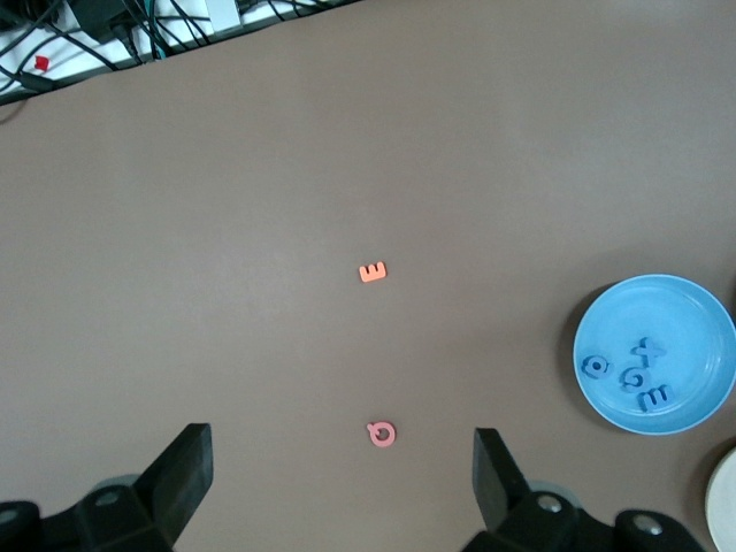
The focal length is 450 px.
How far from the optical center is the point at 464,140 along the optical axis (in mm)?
575

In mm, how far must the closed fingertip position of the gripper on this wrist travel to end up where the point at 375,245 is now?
433

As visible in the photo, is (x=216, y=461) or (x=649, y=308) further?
(x=216, y=461)

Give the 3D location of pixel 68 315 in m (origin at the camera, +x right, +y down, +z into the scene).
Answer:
(-0.418, 0.048, 0.610)

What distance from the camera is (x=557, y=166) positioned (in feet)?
1.867

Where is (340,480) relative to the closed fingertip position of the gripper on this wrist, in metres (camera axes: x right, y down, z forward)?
(-0.030, 0.203, 0.427)

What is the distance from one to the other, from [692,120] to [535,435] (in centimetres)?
44.9

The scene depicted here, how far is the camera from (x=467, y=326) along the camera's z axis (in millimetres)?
578

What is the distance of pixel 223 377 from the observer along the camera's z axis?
0.598 m

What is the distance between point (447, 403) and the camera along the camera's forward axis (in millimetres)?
581

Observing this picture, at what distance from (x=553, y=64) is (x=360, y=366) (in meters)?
0.463

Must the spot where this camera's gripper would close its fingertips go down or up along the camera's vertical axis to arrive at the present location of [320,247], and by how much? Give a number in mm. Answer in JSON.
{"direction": "up", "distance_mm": 106}

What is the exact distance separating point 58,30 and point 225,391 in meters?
0.533

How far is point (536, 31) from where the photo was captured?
0.569 metres

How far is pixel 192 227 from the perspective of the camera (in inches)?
23.52

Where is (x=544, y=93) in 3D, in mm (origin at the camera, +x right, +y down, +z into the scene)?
(222, -241, 569)

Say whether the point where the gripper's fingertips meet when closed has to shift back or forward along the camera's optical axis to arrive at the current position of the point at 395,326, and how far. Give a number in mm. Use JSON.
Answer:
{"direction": "forward", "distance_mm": 419}

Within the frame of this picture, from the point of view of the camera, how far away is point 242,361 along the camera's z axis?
596 millimetres

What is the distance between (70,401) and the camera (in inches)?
24.08

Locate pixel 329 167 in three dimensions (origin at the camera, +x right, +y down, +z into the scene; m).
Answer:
(-0.055, -0.149, 0.586)

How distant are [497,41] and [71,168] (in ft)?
1.954

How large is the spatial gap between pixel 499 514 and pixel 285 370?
1.647 ft

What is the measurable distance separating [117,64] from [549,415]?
2.451 ft
